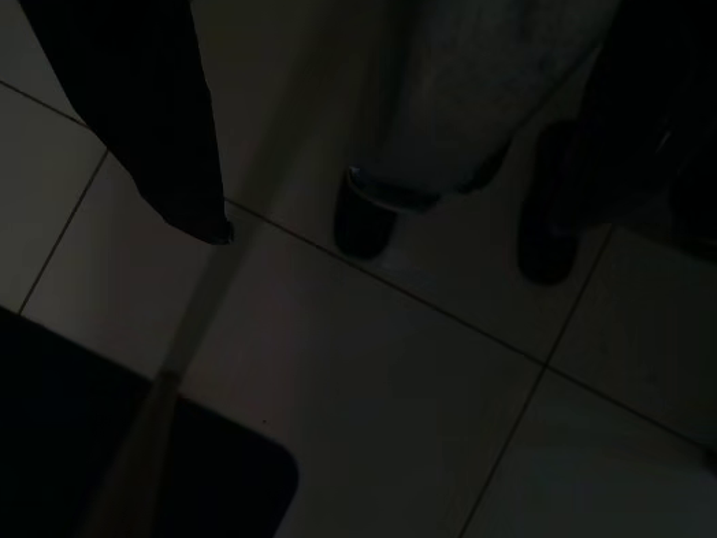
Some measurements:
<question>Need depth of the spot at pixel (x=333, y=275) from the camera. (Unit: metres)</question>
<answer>I'd say 0.656 metres.</answer>
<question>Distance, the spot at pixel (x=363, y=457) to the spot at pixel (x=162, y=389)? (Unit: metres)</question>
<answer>Close to 0.248 metres.</answer>
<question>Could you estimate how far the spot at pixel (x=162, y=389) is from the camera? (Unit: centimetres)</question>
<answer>About 58.4 centimetres.</answer>
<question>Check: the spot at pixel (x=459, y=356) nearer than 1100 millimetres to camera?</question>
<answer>Yes</answer>
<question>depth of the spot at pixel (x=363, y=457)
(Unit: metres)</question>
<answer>About 0.648 metres.</answer>
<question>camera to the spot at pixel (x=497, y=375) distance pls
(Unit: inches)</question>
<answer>The camera is 25.8 inches from the spot at pixel (x=497, y=375).</answer>
